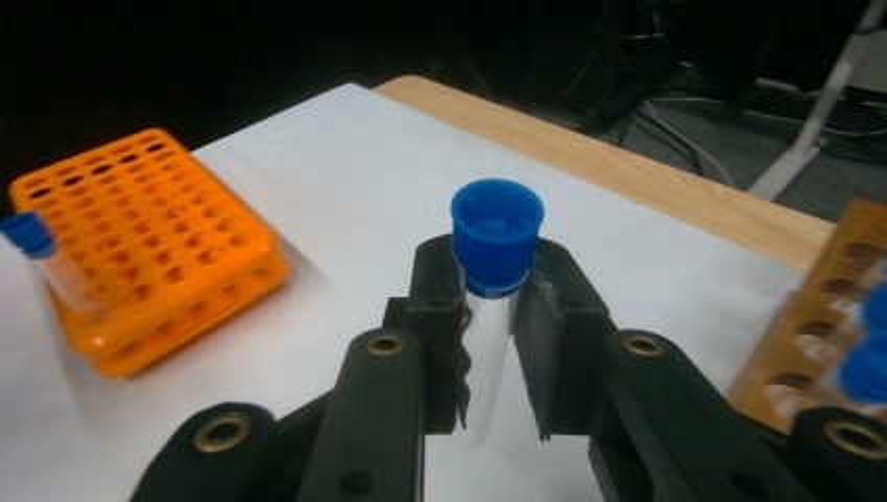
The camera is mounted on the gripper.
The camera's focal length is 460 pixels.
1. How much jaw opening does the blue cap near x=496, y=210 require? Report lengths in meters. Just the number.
0.012
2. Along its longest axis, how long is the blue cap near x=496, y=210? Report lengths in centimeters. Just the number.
1.9
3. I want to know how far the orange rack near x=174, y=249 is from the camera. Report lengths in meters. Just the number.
0.296
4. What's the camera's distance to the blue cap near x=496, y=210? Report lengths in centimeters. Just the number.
7.5
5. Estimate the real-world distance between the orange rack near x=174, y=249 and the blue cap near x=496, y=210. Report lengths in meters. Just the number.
0.287
